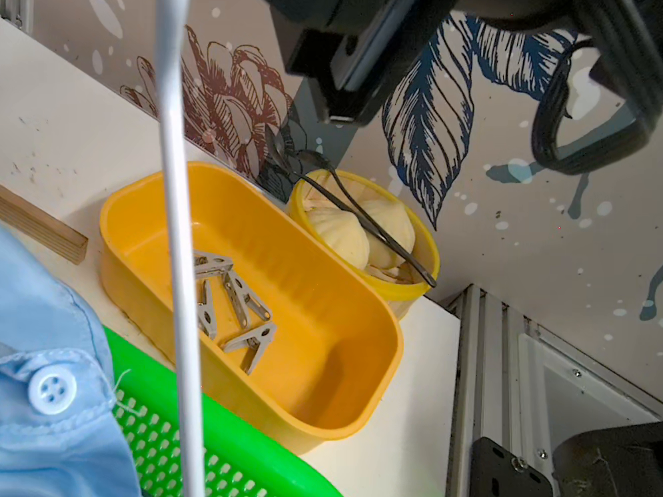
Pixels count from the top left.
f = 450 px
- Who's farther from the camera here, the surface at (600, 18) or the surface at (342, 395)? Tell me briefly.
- The surface at (342, 395) is farther.
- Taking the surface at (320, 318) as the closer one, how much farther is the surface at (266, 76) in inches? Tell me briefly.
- Something like 5 inches.
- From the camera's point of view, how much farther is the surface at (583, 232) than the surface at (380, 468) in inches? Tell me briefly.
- Approximately 8 inches.
